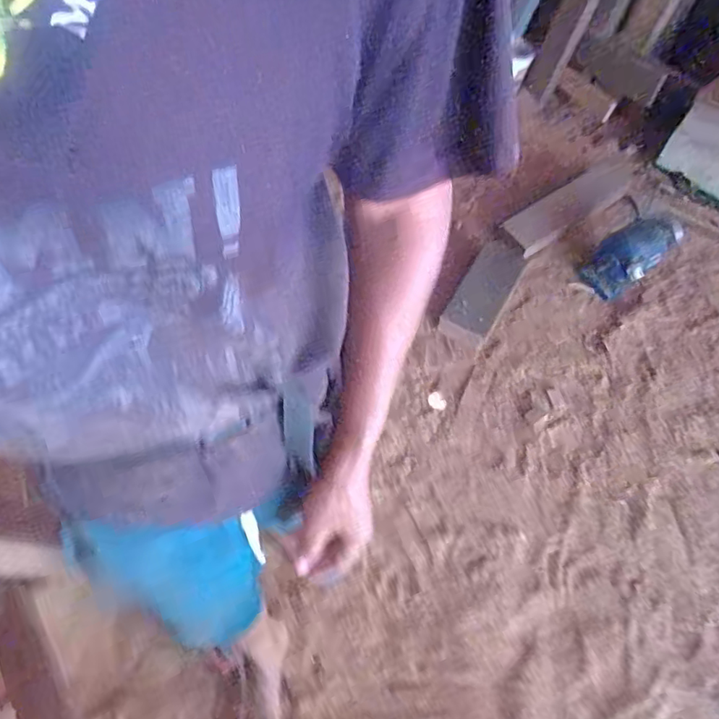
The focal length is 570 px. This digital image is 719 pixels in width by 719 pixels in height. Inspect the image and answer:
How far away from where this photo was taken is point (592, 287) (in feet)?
4.953

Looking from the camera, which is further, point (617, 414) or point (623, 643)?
point (617, 414)

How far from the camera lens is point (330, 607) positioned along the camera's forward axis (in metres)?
1.138

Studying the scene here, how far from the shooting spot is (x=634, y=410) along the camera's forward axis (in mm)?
1359

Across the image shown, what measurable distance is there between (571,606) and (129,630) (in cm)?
85.2

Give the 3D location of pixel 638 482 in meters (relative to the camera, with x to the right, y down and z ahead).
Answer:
(0.626, 0.275, 1.269)

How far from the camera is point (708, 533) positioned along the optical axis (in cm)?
117.5

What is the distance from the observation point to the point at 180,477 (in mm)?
410

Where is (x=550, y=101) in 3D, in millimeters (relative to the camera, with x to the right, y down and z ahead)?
(602, -812, 1778)

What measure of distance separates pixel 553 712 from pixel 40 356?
1.140 meters

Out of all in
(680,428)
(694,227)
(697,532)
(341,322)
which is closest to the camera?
(341,322)

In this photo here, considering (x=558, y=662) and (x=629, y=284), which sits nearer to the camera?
(x=558, y=662)

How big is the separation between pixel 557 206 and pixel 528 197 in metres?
0.085

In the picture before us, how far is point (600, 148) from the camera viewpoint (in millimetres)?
1712

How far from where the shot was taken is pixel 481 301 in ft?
4.887

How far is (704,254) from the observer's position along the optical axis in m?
1.749

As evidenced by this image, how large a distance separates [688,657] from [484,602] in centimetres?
39.8

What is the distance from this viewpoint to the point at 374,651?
43.68 inches

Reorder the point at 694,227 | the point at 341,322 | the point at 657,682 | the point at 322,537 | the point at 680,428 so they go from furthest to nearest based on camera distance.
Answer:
1. the point at 694,227
2. the point at 680,428
3. the point at 657,682
4. the point at 322,537
5. the point at 341,322

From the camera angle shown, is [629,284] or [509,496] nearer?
[509,496]

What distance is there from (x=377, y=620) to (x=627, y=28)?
5.680 ft

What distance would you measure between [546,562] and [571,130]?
4.201ft

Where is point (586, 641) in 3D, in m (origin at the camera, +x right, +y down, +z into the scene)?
(0.446, 0.553, 1.111)
